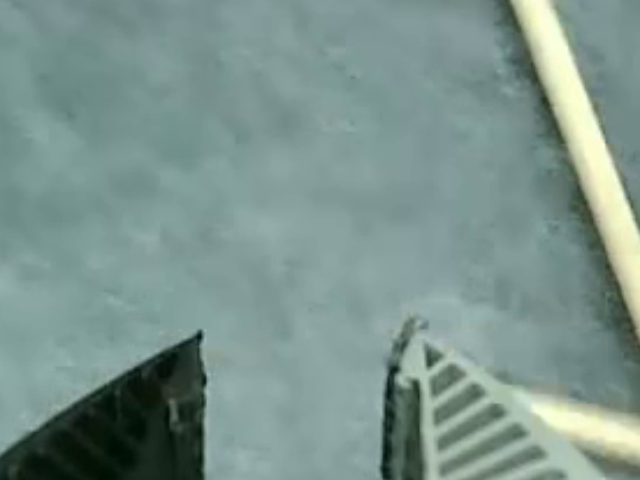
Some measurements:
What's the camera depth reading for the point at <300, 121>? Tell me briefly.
17.9 cm from the camera.
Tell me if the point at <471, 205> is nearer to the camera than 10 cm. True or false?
False
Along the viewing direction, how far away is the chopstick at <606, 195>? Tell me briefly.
Estimated at 17.6 cm.
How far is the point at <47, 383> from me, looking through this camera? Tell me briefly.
Around 18.2 cm.
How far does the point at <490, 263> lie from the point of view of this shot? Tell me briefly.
It's 18.0 cm away.
